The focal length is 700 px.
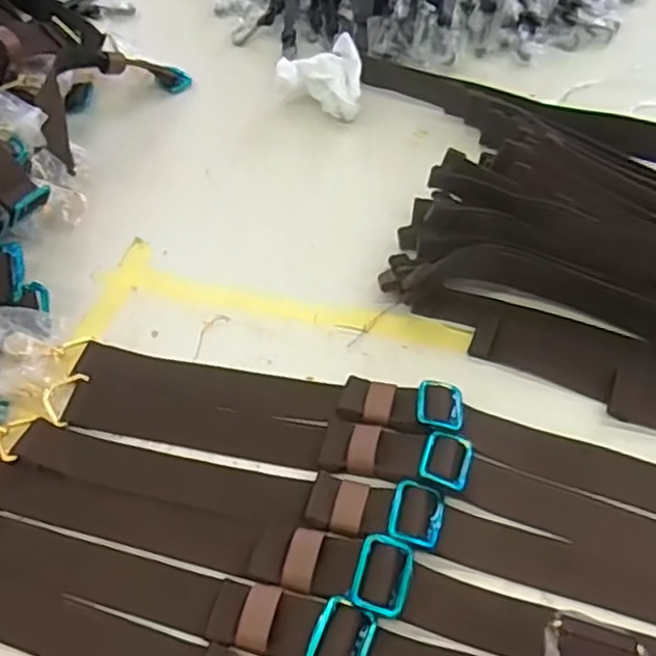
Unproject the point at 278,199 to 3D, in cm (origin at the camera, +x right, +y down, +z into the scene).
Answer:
(-4.6, -12.0, 65.5)

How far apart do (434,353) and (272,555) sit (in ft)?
0.65

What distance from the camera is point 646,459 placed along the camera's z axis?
0.46 m

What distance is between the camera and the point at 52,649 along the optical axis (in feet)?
1.32

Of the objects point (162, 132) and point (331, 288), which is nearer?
point (331, 288)

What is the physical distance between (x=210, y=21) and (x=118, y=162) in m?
0.28

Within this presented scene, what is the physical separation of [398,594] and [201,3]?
781 mm

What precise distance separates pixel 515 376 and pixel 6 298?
0.39m

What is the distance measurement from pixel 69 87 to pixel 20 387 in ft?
1.27

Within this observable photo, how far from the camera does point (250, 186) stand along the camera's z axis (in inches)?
26.35

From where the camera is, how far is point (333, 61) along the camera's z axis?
71.7 centimetres

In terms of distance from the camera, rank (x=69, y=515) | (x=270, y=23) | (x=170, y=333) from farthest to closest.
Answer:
(x=270, y=23) > (x=170, y=333) > (x=69, y=515)

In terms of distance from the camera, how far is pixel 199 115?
75.4 cm

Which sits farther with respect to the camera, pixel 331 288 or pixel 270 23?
pixel 270 23

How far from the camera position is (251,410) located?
50.5cm

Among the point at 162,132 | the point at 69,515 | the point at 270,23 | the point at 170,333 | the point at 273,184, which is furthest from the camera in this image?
the point at 270,23

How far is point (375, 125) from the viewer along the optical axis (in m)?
0.72

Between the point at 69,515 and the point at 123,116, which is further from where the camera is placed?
the point at 123,116

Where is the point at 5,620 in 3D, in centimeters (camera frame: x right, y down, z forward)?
(-19.1, 17.3, 41.4)

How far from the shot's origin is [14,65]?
710 millimetres

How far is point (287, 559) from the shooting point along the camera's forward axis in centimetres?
41.7

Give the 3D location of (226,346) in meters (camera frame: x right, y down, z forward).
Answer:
(-0.079, 0.014, 0.549)

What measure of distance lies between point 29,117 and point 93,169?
0.244 ft
